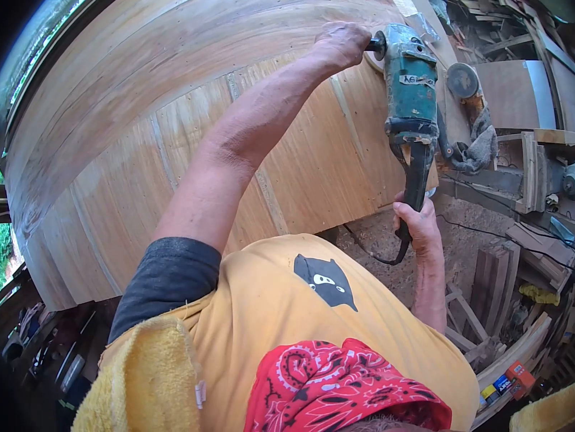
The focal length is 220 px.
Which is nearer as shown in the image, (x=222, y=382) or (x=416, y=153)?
(x=222, y=382)

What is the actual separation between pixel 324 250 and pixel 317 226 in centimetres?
15.2

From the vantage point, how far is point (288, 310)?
0.606 feet

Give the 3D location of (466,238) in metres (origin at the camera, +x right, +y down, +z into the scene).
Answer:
(1.448, 0.185, 1.358)

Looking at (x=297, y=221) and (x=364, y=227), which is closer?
(x=297, y=221)

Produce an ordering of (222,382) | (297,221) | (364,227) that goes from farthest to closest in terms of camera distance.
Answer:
1. (364,227)
2. (297,221)
3. (222,382)

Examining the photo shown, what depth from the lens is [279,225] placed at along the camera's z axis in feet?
1.637

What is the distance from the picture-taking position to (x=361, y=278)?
286 mm

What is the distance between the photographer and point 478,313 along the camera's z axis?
138.8 centimetres

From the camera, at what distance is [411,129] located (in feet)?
1.054

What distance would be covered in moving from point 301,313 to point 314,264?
0.120m

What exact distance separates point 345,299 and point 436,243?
24.5cm

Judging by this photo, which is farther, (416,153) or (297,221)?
(297,221)

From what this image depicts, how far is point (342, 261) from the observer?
1.075ft

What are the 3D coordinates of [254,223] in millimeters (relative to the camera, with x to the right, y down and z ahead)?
(-75, 18, 497)

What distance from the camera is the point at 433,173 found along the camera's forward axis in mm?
457

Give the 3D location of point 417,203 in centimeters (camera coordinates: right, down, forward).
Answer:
(24.0, -2.4, 36.0)

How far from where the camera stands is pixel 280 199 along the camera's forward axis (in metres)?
0.484

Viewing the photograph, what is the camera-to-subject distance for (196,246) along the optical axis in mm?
183

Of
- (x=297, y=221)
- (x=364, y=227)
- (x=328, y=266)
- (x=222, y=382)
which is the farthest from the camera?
(x=364, y=227)

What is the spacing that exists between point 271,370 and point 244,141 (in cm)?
22.8

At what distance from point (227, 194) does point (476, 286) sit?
233.3 centimetres

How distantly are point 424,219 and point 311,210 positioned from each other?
0.241 meters
